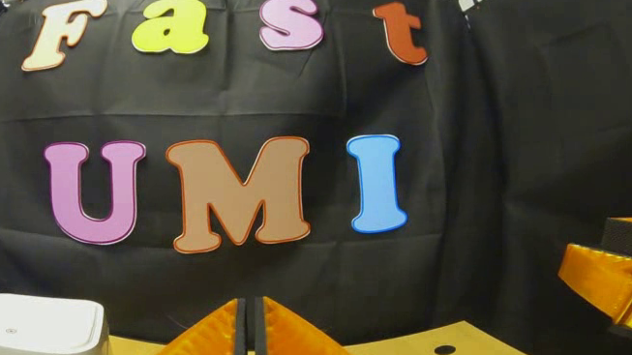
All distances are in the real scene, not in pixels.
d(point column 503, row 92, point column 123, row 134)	98.6 centimeters.
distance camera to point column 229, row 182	68.8 centimeters.
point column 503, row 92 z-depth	67.5 centimeters.
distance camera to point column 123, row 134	63.2 centimeters.
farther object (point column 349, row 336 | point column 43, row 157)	Point column 349, row 336.
